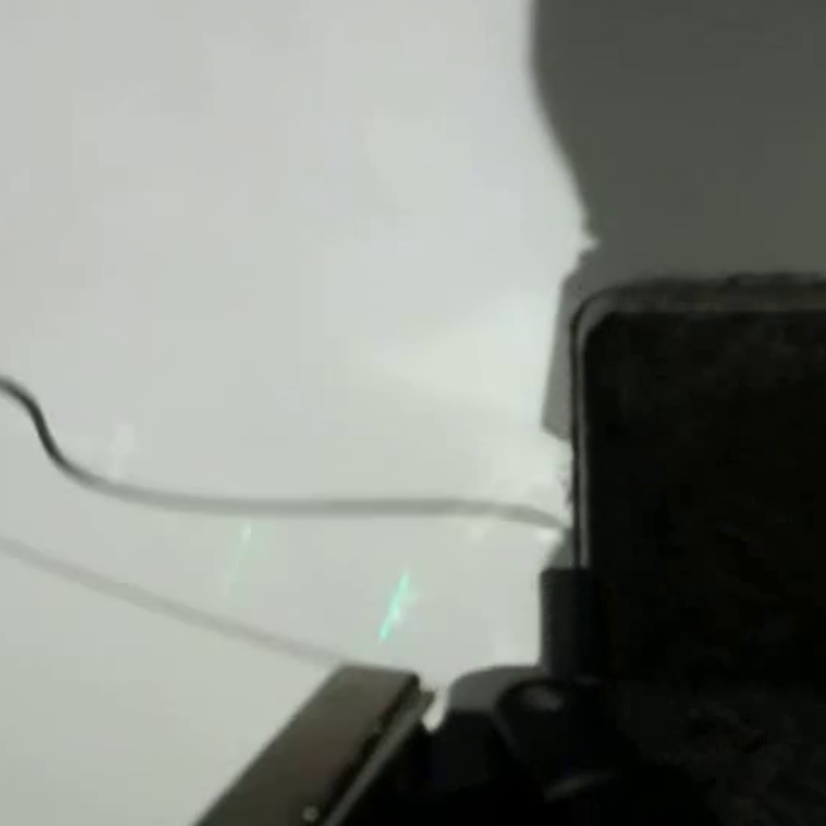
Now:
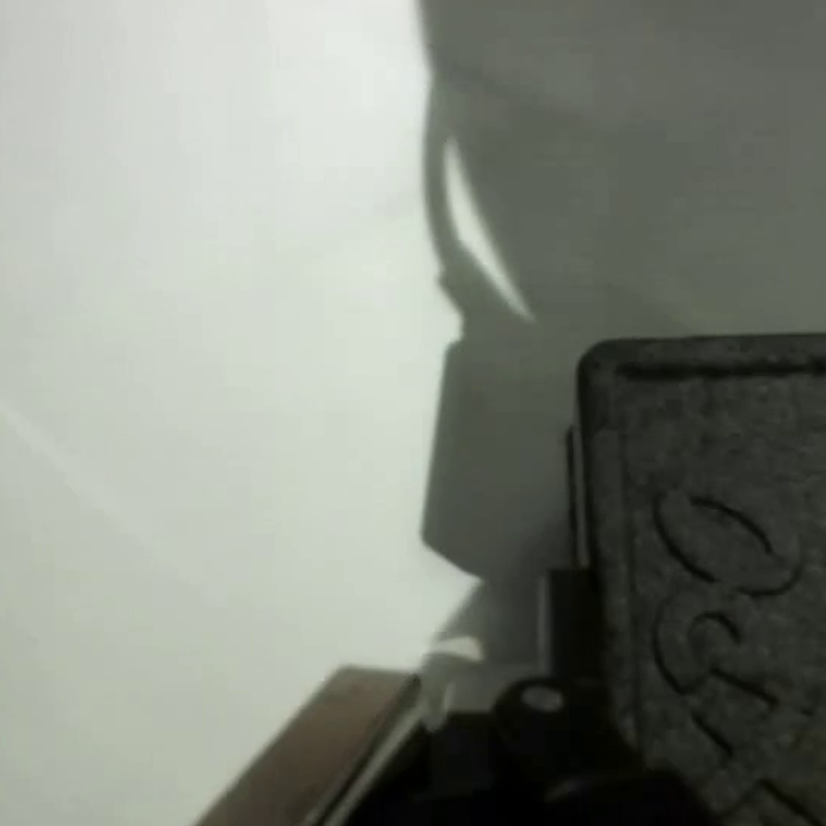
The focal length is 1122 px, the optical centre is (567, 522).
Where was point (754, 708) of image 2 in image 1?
moved
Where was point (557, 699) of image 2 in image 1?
on the gripper
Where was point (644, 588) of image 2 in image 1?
moved
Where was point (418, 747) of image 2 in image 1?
on the gripper
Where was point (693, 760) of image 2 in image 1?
moved
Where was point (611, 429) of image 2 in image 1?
moved
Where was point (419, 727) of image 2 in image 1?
on the gripper
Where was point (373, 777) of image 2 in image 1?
on the gripper
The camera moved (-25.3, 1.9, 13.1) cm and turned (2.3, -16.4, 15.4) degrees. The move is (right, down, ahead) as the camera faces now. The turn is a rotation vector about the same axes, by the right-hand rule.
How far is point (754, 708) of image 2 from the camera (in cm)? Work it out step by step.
In image 1: it moved, so can't triangulate
Depth ~ 14.9 cm
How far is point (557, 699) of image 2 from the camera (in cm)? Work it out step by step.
In image 1: it moves with the camera, so can't triangulate
Depth ~ 12.3 cm
